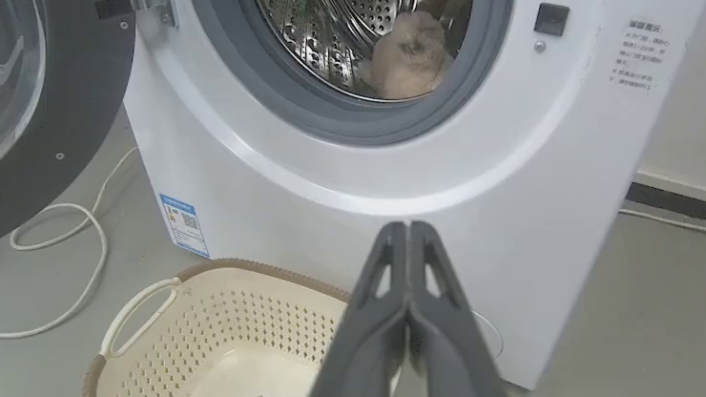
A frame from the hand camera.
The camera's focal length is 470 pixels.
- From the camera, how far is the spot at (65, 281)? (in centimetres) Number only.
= 80.1
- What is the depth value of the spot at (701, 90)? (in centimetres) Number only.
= 76.2
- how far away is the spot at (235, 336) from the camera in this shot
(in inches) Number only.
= 26.3
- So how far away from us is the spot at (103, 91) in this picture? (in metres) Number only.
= 0.518
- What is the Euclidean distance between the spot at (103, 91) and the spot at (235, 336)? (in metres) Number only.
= 0.355
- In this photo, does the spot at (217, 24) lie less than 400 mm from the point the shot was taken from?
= Nope.
